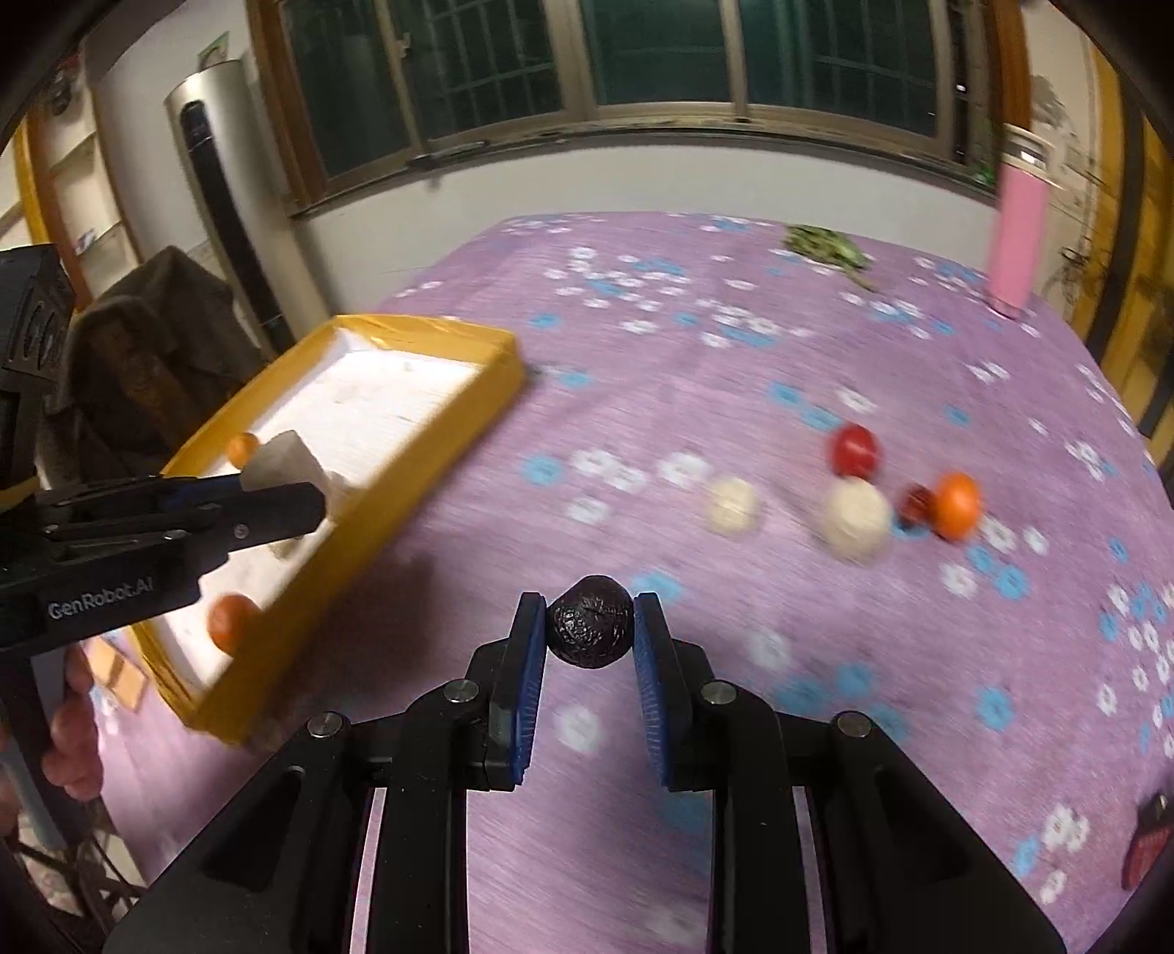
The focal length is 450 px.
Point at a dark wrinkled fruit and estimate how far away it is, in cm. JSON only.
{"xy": [592, 620], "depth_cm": 10.9}
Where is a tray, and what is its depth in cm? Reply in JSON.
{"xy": [441, 432], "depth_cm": 24.9}
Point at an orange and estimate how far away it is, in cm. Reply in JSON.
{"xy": [954, 502], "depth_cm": 16.6}
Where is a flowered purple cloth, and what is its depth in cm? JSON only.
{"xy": [734, 367], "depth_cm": 29.5}
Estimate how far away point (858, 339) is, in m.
0.306
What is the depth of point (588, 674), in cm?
17.4
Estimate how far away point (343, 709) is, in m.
0.171
